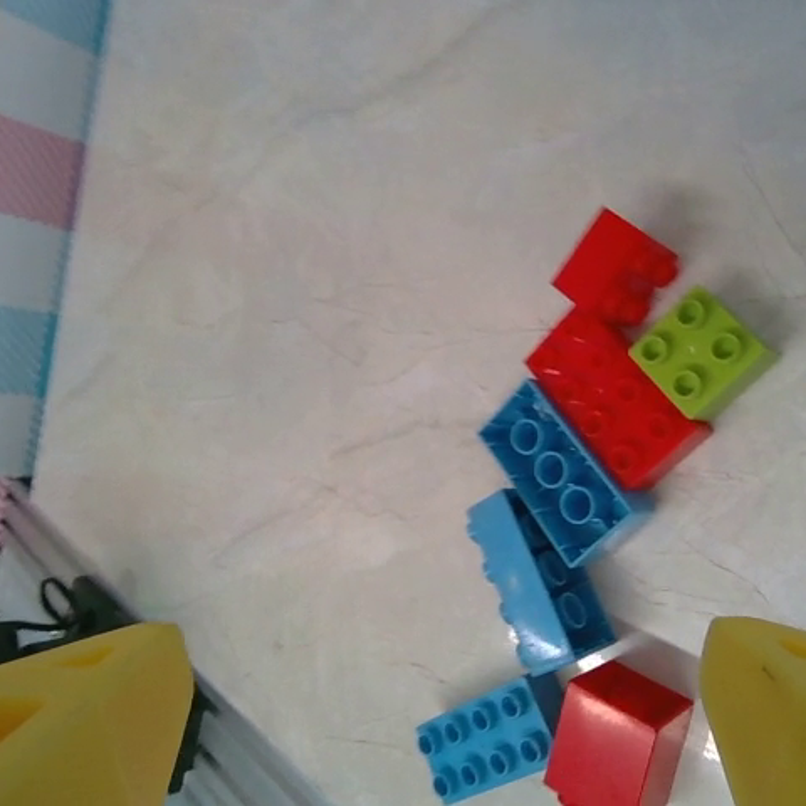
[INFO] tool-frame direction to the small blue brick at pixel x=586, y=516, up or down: Down
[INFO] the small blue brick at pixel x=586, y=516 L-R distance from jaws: Right: 0.053 m
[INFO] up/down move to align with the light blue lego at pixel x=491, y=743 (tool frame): Down: 0.154 m
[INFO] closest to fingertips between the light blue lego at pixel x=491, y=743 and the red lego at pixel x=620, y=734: The red lego
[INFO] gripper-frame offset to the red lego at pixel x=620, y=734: Right: 0.057 m, down: 0.110 m and forward: 0.071 m
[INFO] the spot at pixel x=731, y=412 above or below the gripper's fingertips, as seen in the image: Above
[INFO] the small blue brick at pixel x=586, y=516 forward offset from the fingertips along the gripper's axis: 0.127 m
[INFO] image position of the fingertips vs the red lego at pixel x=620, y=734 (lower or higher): Higher
